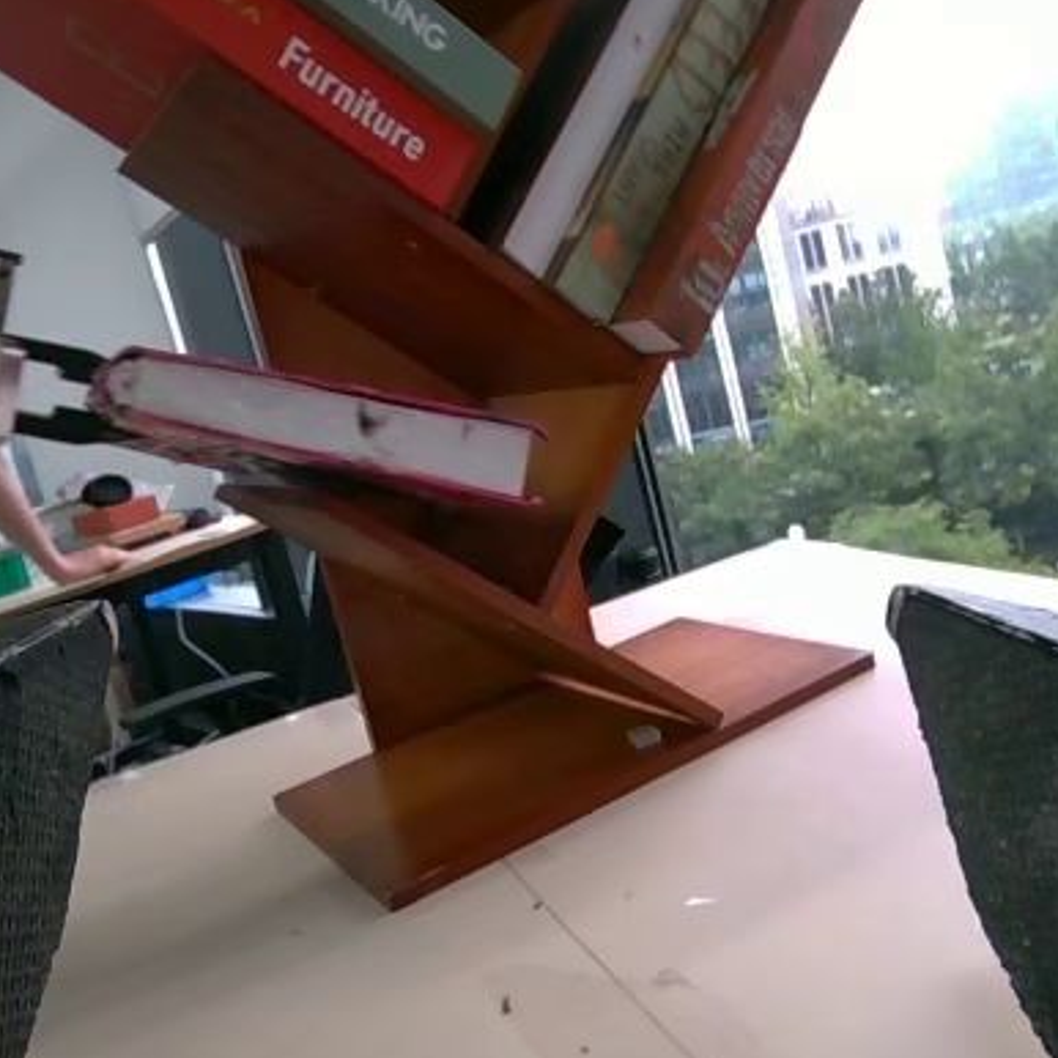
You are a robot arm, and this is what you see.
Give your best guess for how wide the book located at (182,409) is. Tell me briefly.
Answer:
Best guess: 0.032m.
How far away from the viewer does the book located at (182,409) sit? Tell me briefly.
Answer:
0.389m or so.
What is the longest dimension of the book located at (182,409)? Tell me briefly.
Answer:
Around 0.165m long.
